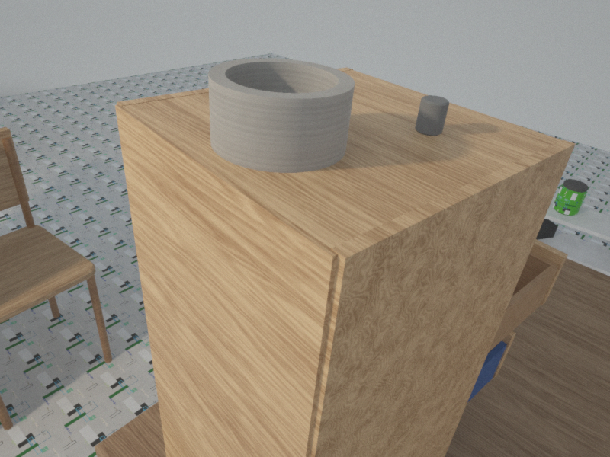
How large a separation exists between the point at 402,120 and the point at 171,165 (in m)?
0.198

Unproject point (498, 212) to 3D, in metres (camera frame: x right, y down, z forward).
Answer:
(0.139, -0.012, 0.334)

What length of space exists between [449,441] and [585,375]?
0.421 meters

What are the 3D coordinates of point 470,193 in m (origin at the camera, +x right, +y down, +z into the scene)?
(0.104, -0.022, 0.291)

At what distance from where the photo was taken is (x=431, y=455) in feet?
1.857

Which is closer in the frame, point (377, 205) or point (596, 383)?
point (377, 205)

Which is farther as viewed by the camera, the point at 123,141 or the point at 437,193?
the point at 123,141

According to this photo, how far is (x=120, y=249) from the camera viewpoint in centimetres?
245.1

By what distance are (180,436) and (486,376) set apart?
42.2cm

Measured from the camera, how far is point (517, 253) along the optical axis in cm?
41.5

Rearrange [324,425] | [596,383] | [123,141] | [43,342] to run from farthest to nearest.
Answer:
1. [43,342]
2. [596,383]
3. [123,141]
4. [324,425]

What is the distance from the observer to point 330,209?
0.262m

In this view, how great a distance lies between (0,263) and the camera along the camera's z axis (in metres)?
1.574

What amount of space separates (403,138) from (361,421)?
218 mm

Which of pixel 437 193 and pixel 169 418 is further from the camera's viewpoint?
pixel 169 418

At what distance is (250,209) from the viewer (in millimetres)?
268

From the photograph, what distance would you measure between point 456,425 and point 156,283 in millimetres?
410

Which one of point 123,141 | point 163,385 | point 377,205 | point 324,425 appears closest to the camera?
point 377,205

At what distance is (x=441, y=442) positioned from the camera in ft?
1.879

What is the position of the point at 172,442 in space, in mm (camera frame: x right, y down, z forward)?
(-169, 272, 591)

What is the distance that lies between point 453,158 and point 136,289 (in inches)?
82.45

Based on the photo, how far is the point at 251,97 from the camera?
273 mm

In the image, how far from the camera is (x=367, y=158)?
0.327 metres
